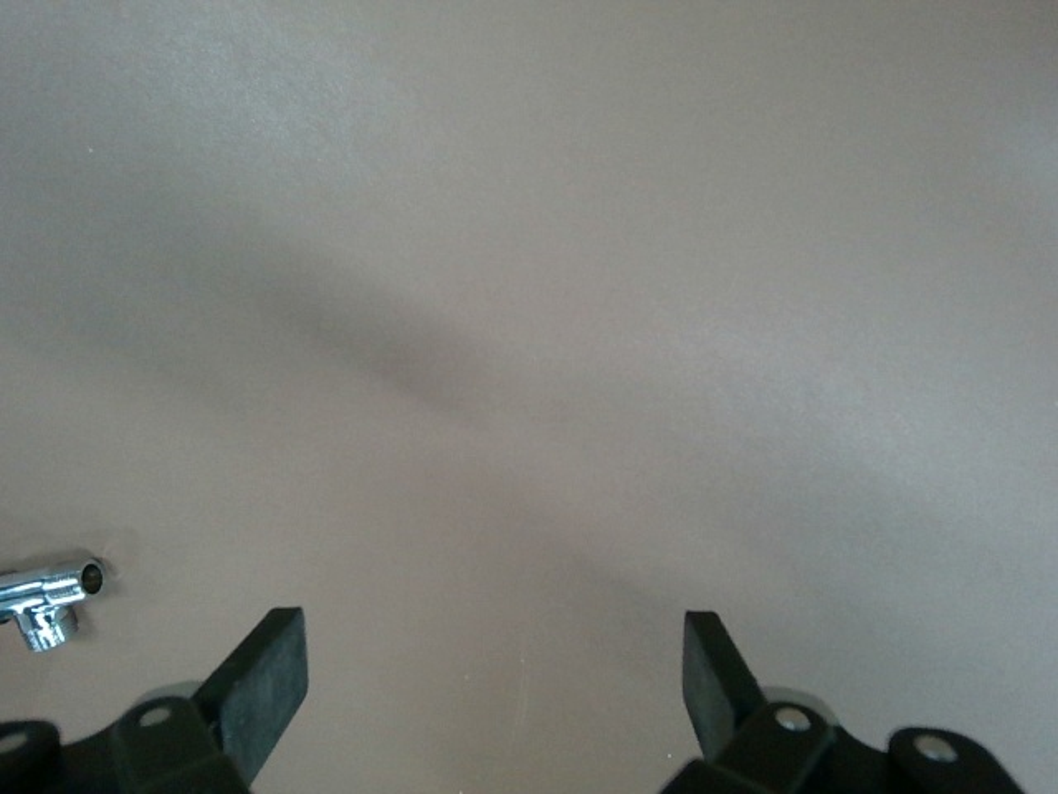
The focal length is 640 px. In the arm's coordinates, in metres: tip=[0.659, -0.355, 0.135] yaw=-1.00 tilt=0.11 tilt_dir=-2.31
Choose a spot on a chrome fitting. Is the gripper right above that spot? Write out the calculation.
Chrome fitting: at (45, 596)
Where the gripper would land: (504, 480)
Offset right in the image ~ -0.212 m
Offset up in the image ~ -0.046 m
Image right, in the arm's axes = (cos(yaw), sin(yaw)) = (cos(-1.00), sin(-1.00)) = (0.540, -0.841)
Image up, in the arm's axes = (-sin(yaw), cos(yaw)) = (0.841, 0.540)
Move = offset right * image right + offset up * image up = -0.212 * (0.540, -0.841) + (-0.046) * (0.841, 0.540) = (-0.153, 0.153) m
Goal = tip + move = (0.659, -0.355) + (-0.153, 0.153) = (0.506, -0.202) m
Length of the move = sqrt((-0.153)**2 + 0.153**2) = 0.216 m
Lined up (within 0.02 m)? 0.216 >= 0.02, so no
